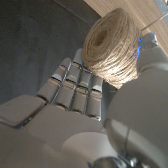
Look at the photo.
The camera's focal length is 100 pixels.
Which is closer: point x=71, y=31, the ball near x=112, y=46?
the ball near x=112, y=46

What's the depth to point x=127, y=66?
108 millimeters

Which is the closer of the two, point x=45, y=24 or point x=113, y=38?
point x=113, y=38

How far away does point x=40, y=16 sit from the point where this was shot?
416 millimeters

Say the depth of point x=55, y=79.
111 millimeters

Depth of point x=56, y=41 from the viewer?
463 millimeters

